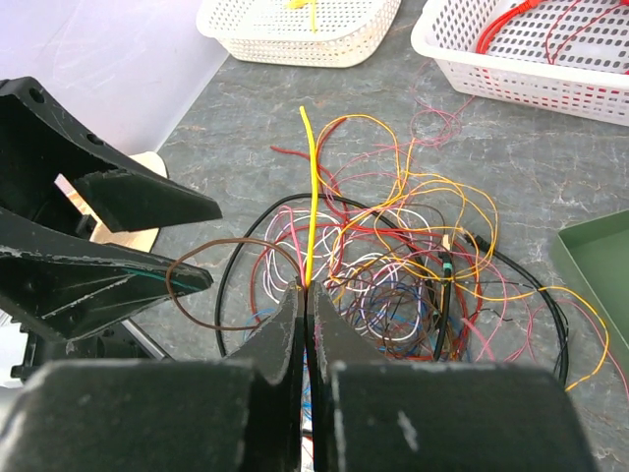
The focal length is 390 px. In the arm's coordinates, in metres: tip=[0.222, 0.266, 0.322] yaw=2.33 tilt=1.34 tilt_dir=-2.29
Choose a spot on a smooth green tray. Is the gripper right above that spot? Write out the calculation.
Smooth green tray: at (591, 250)
Spot straight below the gripper: (417, 375)
Offset right in the image ≈ 0.190 m
Offset up in the image ≈ 0.110 m
Image right, in the arm's axes = (cos(yaw), sin(yaw)) = (cos(2.33), sin(2.33)) = (-0.688, 0.725)
Image up, in the arm's axes = (-sin(yaw), cos(yaw)) = (-0.725, -0.688)
Move = offset right * image right + offset up * image up = 0.190 * (-0.688, 0.725) + 0.110 * (-0.725, -0.688) = (-0.210, 0.062) m
Target = tip + move = (0.222, 0.266) + (-0.210, 0.062) = (0.012, 0.328) m
Distance to move = sqrt((-0.210)^2 + 0.062^2) = 0.219 m
Lined up (within 0.02 m)? 0.219 >= 0.02, so no
